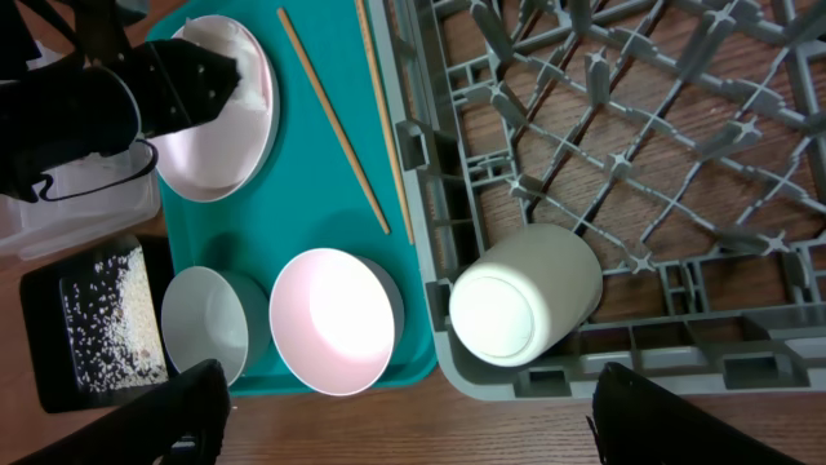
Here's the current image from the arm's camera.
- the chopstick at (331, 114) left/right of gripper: left
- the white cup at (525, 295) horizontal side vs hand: right
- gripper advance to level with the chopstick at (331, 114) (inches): 12
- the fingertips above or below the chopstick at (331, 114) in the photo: below
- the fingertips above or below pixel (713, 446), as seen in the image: above
